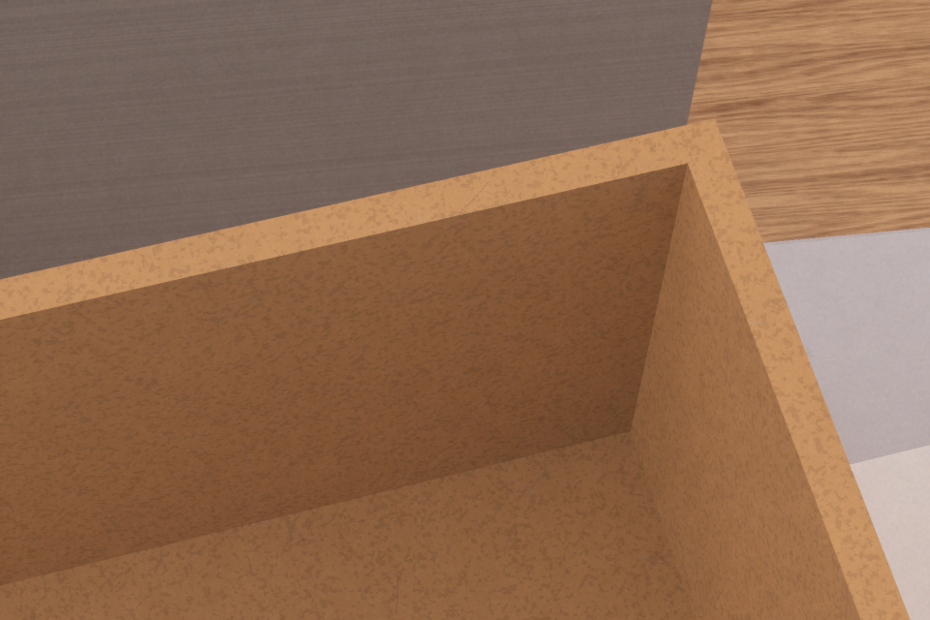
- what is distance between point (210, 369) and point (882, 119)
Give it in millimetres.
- A string stretched from point (210, 369) to point (882, 119) would measure 1319 millimeters.
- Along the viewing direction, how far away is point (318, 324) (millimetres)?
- The range from the camera to point (318, 324) is 437 millimeters.
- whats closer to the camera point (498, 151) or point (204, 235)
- Between point (498, 151) and point (204, 235), the one that comes first in depth is point (204, 235).
